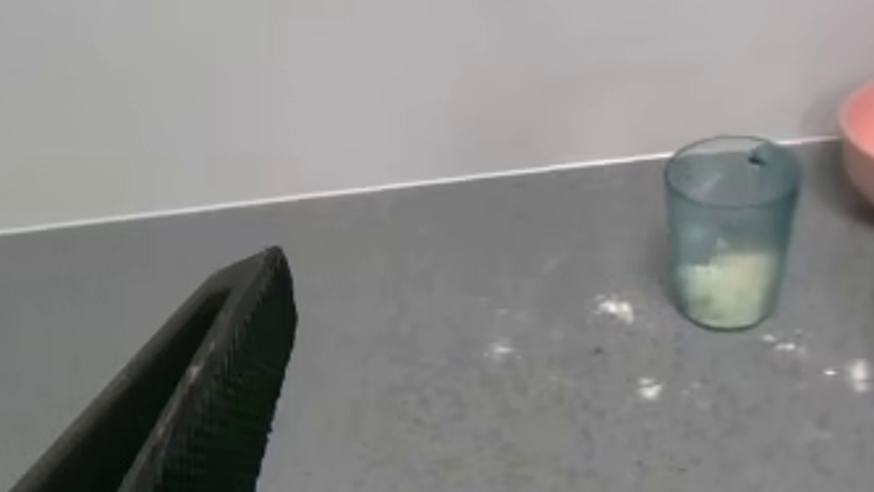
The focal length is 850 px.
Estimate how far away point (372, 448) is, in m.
0.54
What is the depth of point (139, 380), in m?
0.09
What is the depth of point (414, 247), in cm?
69.8
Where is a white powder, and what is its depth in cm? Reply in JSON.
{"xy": [726, 283], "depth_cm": 55.0}
